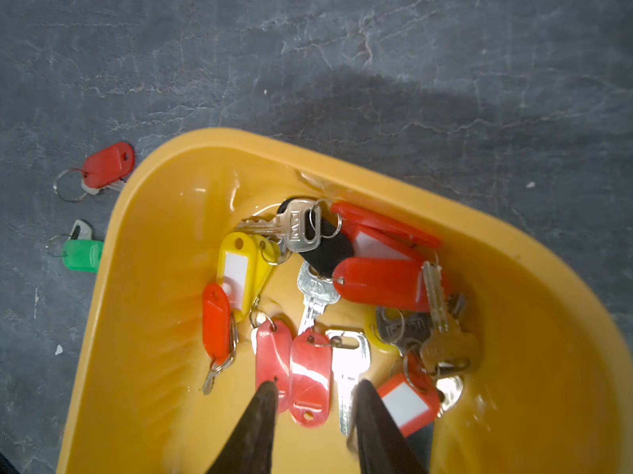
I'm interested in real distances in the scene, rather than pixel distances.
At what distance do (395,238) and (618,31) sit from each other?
0.112 meters

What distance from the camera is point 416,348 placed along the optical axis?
0.400 feet

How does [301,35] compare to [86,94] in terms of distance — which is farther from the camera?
[86,94]

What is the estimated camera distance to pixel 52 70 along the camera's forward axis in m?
0.207

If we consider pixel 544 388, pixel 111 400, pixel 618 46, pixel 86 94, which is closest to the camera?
pixel 544 388

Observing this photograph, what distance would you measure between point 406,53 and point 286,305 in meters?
0.133

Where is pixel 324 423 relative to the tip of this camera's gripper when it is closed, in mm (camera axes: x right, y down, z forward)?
(4, 40, 43)

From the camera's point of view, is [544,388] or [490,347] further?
[490,347]

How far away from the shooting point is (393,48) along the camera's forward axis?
0.420 feet

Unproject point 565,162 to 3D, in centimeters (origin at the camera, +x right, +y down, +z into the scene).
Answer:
(10.3, -2.9, 11.0)

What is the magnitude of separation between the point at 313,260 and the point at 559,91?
0.406 feet

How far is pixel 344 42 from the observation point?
0.135 meters

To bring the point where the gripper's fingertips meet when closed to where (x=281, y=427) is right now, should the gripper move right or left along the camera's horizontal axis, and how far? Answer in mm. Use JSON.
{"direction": "left", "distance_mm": 20}

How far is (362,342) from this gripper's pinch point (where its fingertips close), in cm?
4.5

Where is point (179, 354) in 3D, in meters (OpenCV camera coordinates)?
(-0.080, 0.064, 0.155)

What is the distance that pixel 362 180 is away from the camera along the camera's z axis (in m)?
0.070

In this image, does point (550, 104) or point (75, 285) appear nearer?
point (550, 104)

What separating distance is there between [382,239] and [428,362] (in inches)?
2.15

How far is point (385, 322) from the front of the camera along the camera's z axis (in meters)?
0.126

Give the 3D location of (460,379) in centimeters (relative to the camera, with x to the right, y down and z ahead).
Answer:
(6.4, 5.9, 11.9)

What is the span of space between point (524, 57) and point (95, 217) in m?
0.275

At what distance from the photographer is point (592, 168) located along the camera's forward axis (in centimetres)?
10.7

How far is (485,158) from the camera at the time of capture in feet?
0.389

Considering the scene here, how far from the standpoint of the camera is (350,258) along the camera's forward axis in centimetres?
12.0

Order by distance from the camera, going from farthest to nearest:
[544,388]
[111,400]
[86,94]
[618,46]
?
[86,94] > [111,400] > [618,46] > [544,388]

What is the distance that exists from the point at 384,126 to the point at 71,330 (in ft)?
0.902

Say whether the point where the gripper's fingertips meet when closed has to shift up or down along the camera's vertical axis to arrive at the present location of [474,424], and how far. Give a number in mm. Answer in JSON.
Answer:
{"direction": "down", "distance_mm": 23}
